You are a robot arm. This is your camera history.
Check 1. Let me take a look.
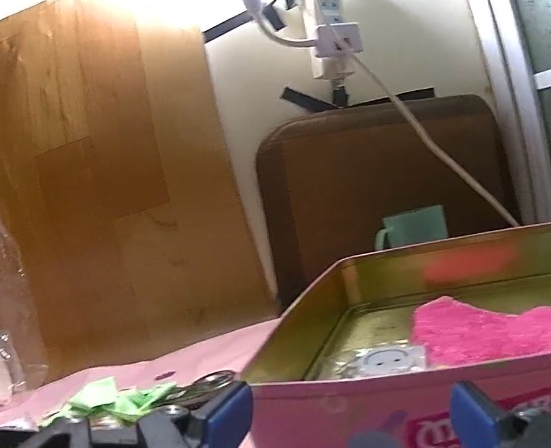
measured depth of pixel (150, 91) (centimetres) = 59.0
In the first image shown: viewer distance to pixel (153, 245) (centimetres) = 60.8
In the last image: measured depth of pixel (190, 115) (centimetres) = 59.5
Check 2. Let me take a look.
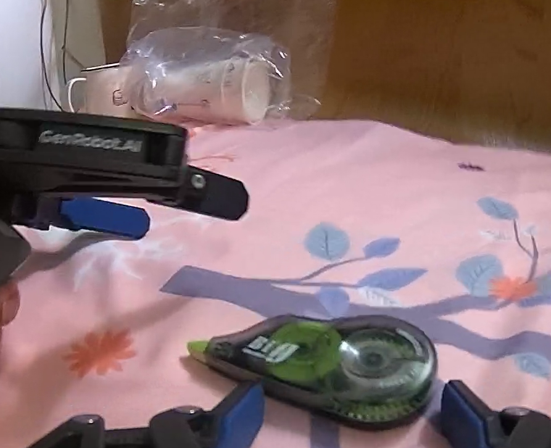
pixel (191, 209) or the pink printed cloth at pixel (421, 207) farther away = pink printed cloth at pixel (421, 207)
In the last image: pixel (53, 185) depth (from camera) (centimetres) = 15.7
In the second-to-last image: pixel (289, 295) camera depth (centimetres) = 63.1
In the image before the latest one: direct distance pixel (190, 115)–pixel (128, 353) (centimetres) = 33.8
